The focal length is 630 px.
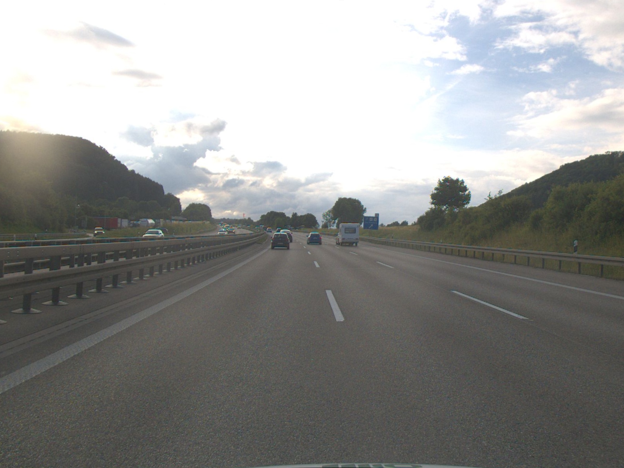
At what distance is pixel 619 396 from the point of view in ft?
19.2

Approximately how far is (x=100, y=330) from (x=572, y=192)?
4062 cm

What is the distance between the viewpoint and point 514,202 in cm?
5689

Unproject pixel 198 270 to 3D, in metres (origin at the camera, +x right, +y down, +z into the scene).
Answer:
(-4.41, 1.34, 24.75)

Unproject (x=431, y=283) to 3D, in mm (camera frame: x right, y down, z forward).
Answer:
(3687, 1446, 19279)

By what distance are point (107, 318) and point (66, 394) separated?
17.8 feet

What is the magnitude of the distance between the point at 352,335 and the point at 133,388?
3950 mm

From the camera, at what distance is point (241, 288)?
17352 millimetres

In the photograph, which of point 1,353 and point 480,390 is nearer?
point 480,390

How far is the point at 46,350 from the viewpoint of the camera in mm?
8193

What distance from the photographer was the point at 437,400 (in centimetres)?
575

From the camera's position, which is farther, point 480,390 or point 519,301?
point 519,301

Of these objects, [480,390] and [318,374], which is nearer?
[480,390]

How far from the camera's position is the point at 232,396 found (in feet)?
19.4

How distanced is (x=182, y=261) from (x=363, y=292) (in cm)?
1198

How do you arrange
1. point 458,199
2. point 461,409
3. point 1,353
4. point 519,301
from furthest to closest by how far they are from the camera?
point 458,199
point 519,301
point 1,353
point 461,409

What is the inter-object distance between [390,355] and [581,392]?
241 centimetres

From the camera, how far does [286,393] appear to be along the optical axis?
6.00 meters

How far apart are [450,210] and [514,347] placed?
67522mm

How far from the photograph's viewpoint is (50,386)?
629 centimetres

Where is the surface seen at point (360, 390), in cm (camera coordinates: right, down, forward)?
(47, 143, 603)

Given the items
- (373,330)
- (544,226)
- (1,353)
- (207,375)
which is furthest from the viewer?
(544,226)

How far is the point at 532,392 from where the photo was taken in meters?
6.02
